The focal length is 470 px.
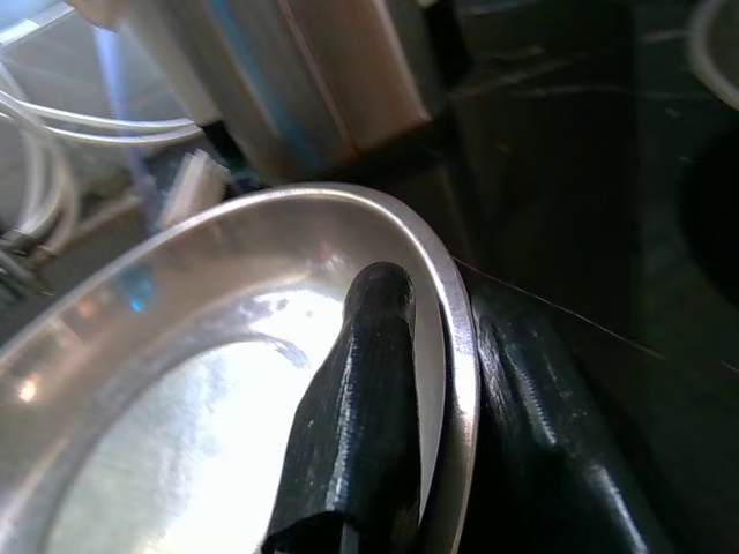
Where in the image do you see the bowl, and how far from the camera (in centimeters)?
(173, 380), 17.6 centimeters

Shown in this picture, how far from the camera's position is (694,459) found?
0.085 meters

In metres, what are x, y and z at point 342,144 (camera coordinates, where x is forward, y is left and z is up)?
(0.233, 0.016, 0.064)

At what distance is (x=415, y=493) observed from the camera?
0.060 metres

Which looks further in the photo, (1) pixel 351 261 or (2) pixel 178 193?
(2) pixel 178 193

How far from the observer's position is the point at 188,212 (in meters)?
0.230

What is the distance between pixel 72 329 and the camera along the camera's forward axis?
190 mm

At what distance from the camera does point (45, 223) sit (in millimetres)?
307

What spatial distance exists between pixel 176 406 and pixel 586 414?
0.479ft

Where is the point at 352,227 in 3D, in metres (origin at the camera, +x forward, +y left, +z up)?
(0.150, 0.007, 0.014)

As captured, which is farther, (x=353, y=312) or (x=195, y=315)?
(x=195, y=315)

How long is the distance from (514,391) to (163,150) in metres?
0.404

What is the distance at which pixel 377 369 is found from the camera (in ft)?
0.216

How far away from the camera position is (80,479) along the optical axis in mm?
159

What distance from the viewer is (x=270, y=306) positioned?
0.177 m

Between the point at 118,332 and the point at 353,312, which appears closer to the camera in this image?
the point at 353,312

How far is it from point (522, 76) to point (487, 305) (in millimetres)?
195

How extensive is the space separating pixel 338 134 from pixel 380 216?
111 mm
